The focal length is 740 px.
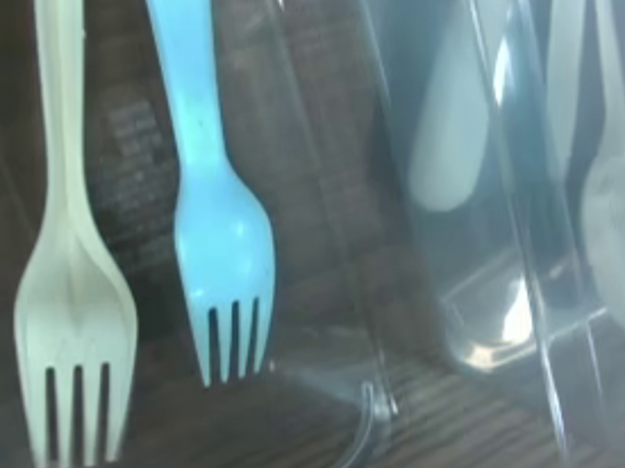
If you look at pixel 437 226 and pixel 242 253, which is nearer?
pixel 242 253

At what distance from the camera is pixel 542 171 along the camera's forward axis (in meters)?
0.236

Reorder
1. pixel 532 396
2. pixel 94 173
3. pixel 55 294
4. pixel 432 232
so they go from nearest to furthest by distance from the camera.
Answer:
pixel 55 294, pixel 94 173, pixel 432 232, pixel 532 396

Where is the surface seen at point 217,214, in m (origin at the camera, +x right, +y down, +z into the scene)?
(-0.024, -0.005, 0.181)

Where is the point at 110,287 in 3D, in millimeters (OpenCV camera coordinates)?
(-46, 12, 164)

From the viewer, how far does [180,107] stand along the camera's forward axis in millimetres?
178

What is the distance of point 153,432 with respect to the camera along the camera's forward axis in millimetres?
192

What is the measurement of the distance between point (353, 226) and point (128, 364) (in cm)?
7.8

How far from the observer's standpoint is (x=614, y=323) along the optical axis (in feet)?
0.841

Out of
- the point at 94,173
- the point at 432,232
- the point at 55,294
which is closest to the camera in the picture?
the point at 55,294

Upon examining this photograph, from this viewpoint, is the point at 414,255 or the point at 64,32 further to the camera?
the point at 414,255

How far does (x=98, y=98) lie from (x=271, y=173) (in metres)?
0.050

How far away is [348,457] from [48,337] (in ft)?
0.337

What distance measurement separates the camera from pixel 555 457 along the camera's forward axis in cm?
25.7

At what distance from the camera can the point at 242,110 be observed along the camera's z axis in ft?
0.644

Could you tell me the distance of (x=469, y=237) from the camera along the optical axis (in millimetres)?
232

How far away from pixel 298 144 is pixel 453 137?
5.0cm

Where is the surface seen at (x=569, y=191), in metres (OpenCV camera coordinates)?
(0.078, -0.013, 0.236)

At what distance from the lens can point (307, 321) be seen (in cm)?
21.0

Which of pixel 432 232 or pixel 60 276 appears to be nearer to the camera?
pixel 60 276

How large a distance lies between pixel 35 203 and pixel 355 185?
88 millimetres

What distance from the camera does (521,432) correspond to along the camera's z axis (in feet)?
0.817
